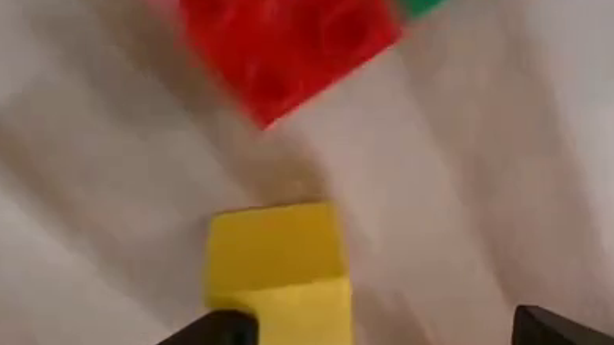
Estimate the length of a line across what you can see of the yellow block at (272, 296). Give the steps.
True span: about 2.9 cm
Opposite edges: (207, 304), (349, 287)
Span in pixels = sqrt((349 - 207)^2 + (304 - 287)^2) = 143 px
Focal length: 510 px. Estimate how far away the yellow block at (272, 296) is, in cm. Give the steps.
Depth = focal length * true span / span in pixels = 510 * 2.9 / 143 = 10.3 cm
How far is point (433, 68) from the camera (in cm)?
10.4
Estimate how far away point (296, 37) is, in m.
0.08
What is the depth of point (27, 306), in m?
0.12
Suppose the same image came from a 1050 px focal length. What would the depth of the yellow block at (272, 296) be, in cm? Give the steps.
Depth = focal length * true span / span in pixels = 1050 * 2.9 / 143 = 21.3 cm
